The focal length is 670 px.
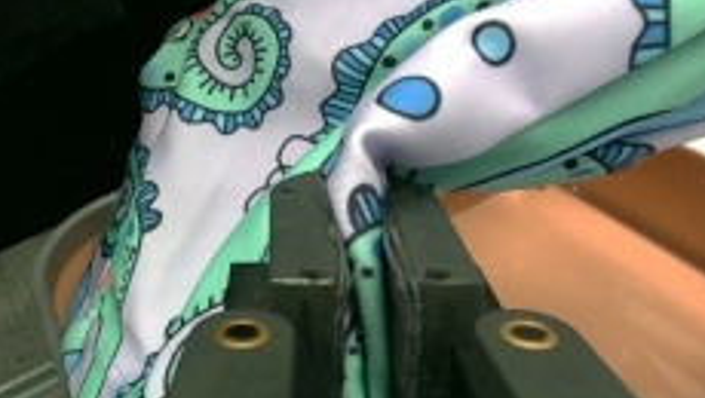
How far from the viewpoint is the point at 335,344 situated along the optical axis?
7.8 centimetres

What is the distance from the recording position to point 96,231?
0.237 meters

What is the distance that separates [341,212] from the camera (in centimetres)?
9.4

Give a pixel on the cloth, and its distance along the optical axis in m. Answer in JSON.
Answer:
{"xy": [596, 16], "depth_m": 0.092}

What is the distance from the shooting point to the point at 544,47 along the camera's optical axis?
0.094m

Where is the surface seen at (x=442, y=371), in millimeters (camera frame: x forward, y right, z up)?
(79, 10, -20)

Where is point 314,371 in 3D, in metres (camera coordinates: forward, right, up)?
(0.078, -0.005, -0.020)

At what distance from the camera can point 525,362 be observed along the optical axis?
0.219 ft

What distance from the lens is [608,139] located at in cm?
10.3

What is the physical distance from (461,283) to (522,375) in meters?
0.015

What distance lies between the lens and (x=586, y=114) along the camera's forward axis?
0.323 ft

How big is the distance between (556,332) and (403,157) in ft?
0.116

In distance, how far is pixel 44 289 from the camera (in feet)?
0.718
